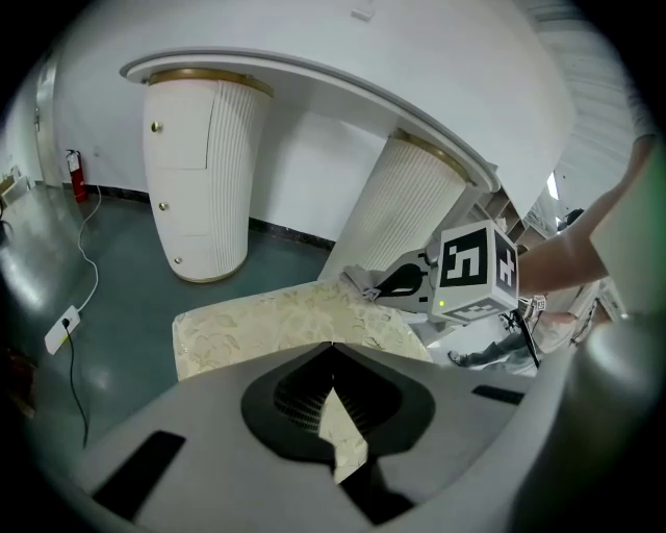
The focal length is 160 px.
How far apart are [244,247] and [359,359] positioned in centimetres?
75.8

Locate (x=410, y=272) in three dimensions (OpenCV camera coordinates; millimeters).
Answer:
(123, 10, 230)

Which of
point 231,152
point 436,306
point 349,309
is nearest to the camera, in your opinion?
point 436,306

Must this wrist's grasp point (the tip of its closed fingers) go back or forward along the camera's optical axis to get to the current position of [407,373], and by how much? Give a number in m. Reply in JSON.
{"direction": "back", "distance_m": 0.051}

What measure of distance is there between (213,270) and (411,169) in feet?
2.556

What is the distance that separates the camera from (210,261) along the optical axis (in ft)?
1.755

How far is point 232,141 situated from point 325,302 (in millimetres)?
482

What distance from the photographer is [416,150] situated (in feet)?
1.032

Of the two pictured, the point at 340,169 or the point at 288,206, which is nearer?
the point at 340,169

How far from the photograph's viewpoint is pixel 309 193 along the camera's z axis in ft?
2.725

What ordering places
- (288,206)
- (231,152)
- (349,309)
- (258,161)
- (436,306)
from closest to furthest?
(436,306)
(349,309)
(231,152)
(258,161)
(288,206)

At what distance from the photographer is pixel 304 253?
100.0cm

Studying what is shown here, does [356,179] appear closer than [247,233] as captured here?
No

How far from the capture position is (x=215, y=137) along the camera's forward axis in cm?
27.8

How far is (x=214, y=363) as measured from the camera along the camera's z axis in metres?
0.123

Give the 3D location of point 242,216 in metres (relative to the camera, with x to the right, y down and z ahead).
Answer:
(-0.353, -0.201, 0.567)

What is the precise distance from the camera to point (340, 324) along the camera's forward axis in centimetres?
21.6

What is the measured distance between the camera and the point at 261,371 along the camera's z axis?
6.3cm

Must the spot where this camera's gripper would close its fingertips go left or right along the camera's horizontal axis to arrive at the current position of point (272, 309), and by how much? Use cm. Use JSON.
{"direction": "left", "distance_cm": 8.5}

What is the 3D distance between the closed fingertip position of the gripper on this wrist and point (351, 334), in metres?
0.109

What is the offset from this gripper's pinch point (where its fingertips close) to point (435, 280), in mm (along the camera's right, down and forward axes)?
(115, -36, 56)

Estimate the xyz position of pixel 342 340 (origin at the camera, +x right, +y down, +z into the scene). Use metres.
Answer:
(0.015, 0.100, 0.198)

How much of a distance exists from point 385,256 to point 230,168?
0.558 meters

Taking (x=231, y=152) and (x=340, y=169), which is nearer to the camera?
(x=231, y=152)

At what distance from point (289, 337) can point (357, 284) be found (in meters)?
0.147

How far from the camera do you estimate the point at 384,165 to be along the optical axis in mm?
398

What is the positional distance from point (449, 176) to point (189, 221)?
75.4cm
